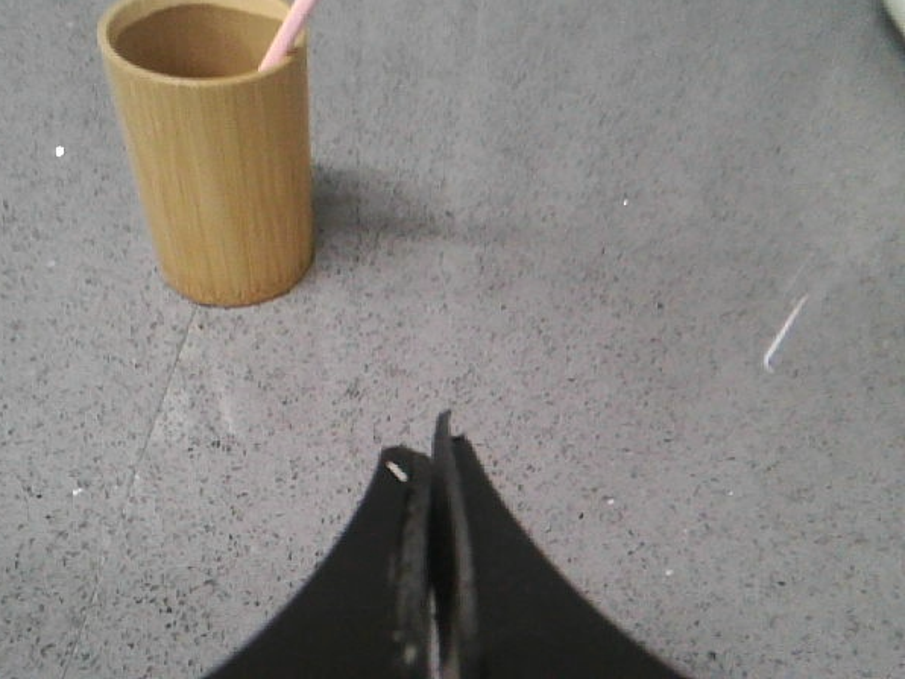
the bamboo cylinder L/R of the jaws ... Left
TCP advance needed to reach the bamboo cylinder ... 20 centimetres
the bamboo cylinder offset above or below gripper aim (wrist camera) ... Up: 3 centimetres
